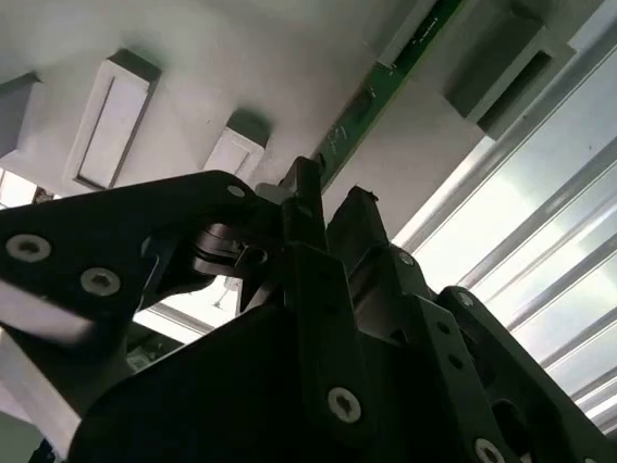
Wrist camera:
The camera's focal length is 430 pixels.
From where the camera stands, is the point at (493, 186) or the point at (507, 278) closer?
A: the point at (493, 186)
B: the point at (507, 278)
A
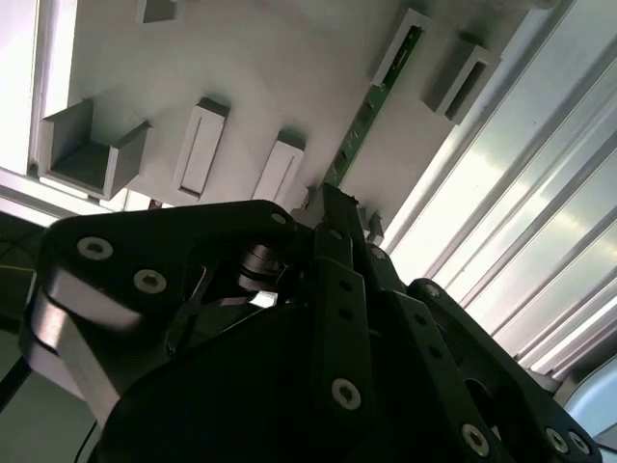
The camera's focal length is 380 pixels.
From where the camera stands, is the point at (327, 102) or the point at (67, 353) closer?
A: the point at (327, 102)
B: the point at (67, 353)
B
